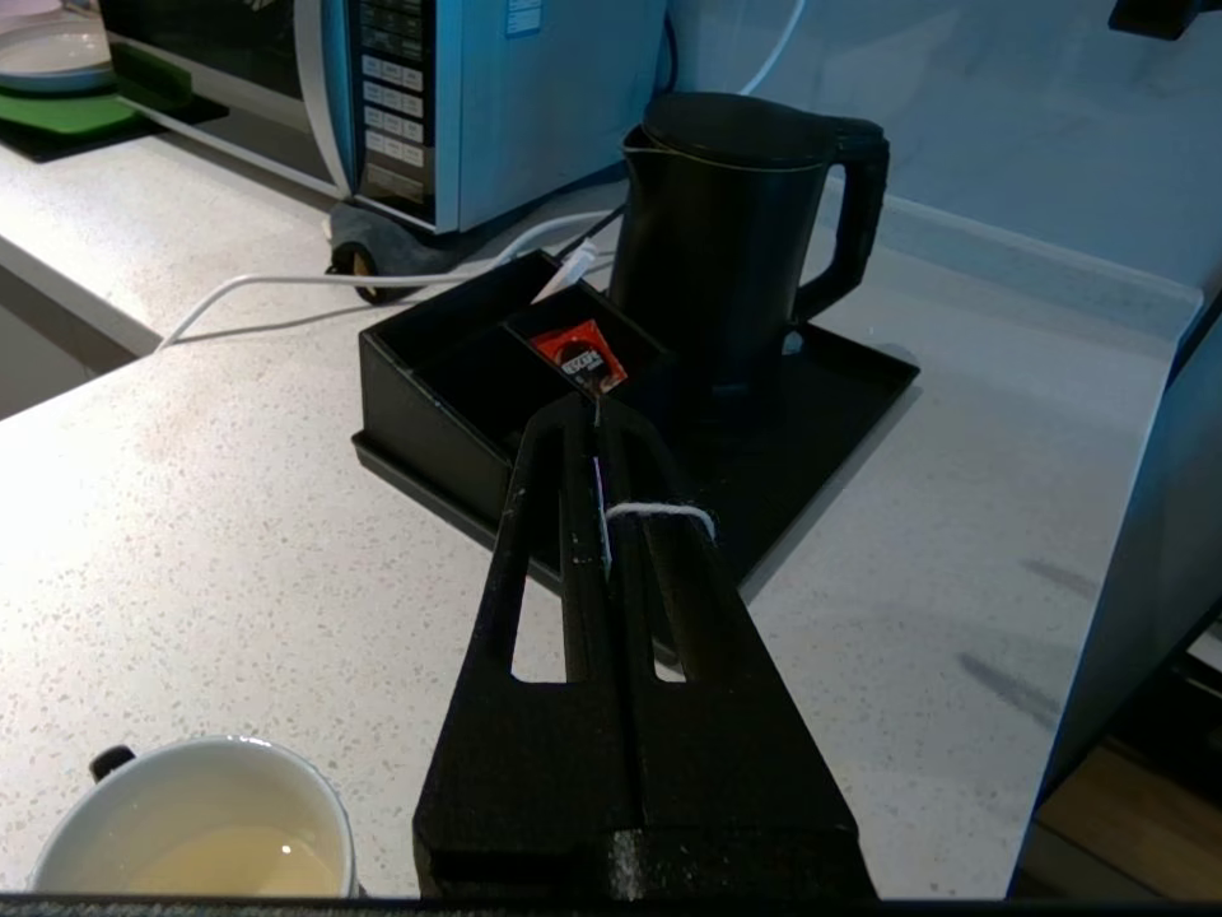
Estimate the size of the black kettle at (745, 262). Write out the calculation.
Actual size ≈ 18.3 cm
Opposite edges: (733, 391), (761, 100)
Apparent size = √((761 − 733)² + (391 − 100)²) = 292 px
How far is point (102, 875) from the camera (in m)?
0.247
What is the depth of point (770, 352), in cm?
55.4
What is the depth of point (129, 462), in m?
0.508
